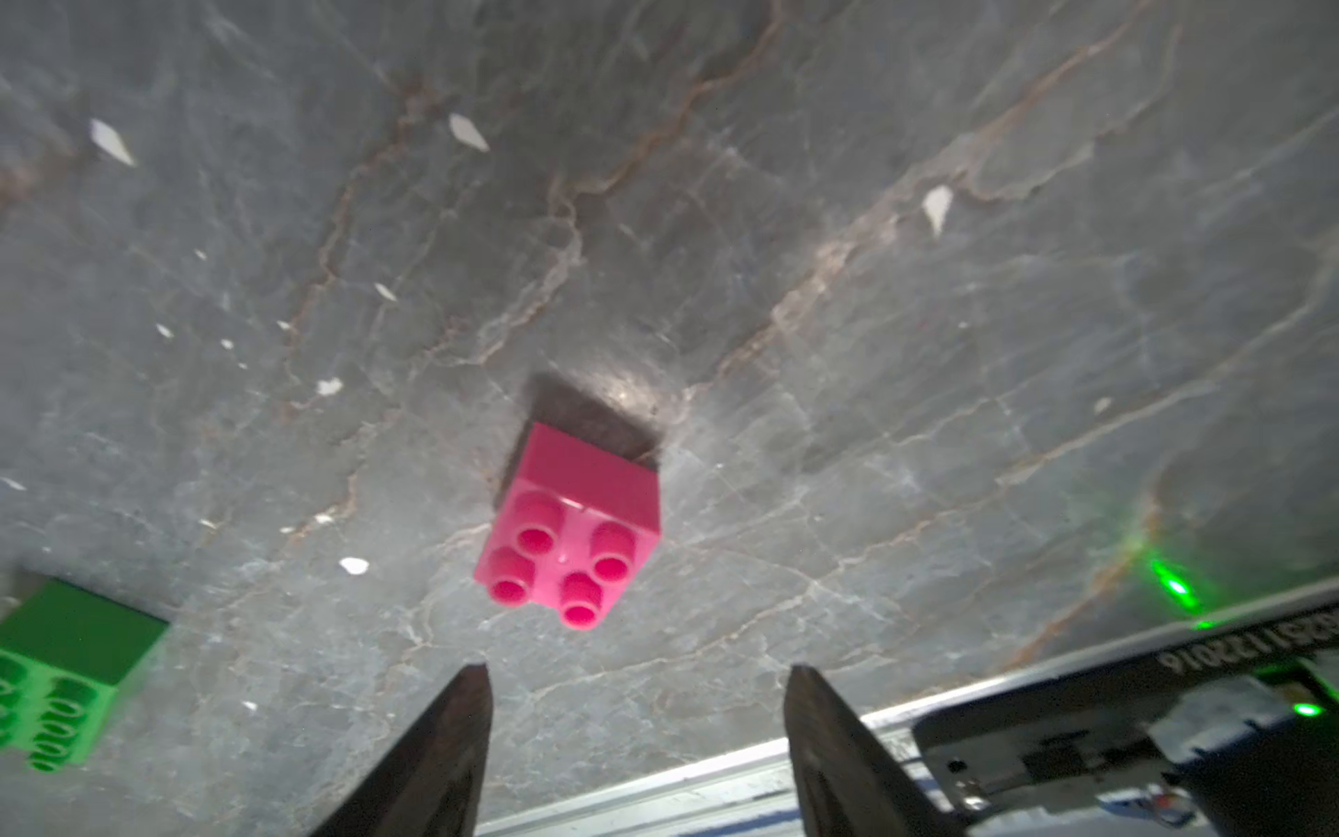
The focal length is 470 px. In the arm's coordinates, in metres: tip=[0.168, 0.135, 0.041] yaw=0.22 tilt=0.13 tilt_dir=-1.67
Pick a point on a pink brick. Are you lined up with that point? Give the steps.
Pink brick: at (574, 538)
Where the gripper would land: (653, 541)
Offset right in the picture ≈ -0.016 m
Offset up in the picture ≈ 0.021 m
Picture right, in the arm's axes = (cos(yaw), sin(yaw)) = (cos(0.22), sin(0.22)) = (0.976, 0.218)
Picture up, in the arm's axes = (-sin(yaw), cos(yaw)) = (-0.218, 0.976)
Move = offset right × picture right + offset up × picture up = -0.016 × (0.976, 0.218) + 0.021 × (-0.218, 0.976) = (-0.020, 0.017) m
New position = tip + move = (0.168, 0.135) + (-0.020, 0.017) = (0.148, 0.152) m
Length of the move = √((-0.020)² + 0.017²) = 0.026 m
Lined up (within 0.02 m)? 0.026 ≥ 0.02, so no
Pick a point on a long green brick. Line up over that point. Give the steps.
Long green brick: at (91, 652)
Where the gripper would land: (653, 541)
Offset right in the picture ≈ -0.157 m
Offset up in the picture ≈ -0.029 m
Picture right, in the arm's axes = (cos(yaw), sin(yaw)) = (cos(0.22), sin(0.22)) = (0.976, 0.218)
Picture up, in the arm's axes = (-sin(yaw), cos(yaw)) = (-0.218, 0.976)
Move = offset right × picture right + offset up × picture up = -0.157 × (0.976, 0.218) + (-0.029) × (-0.218, 0.976) = (-0.147, -0.063) m
New position = tip + move = (0.168, 0.135) + (-0.147, -0.063) = (0.021, 0.072) m
Length of the move = √((-0.147)² + (-0.063)²) = 0.160 m
Lined up already (within 0.02 m)? 0.160 ≥ 0.02, so no
